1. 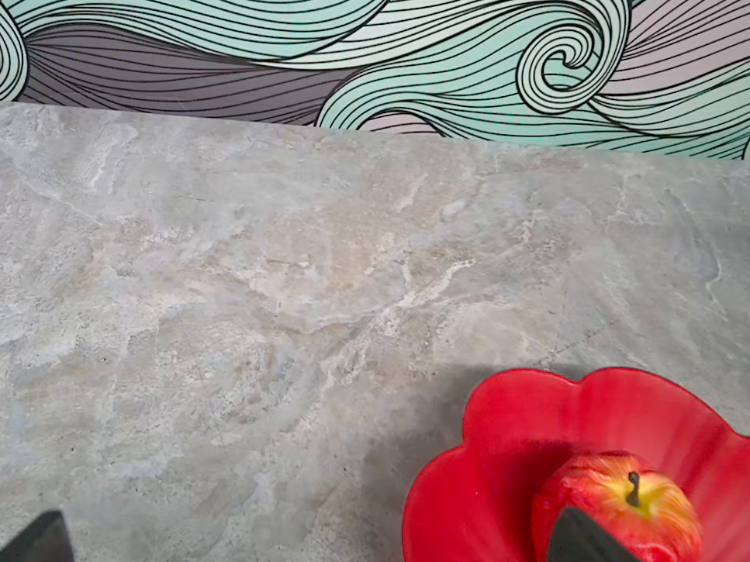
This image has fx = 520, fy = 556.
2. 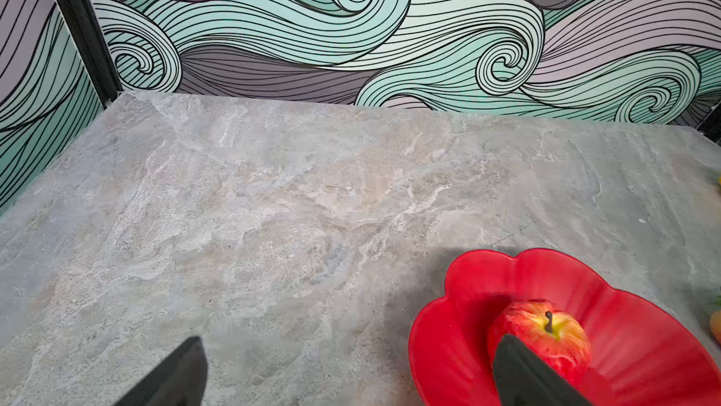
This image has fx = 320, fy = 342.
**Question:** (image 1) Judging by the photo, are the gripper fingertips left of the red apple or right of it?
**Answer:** Left.

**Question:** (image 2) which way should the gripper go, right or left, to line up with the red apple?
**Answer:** Right.

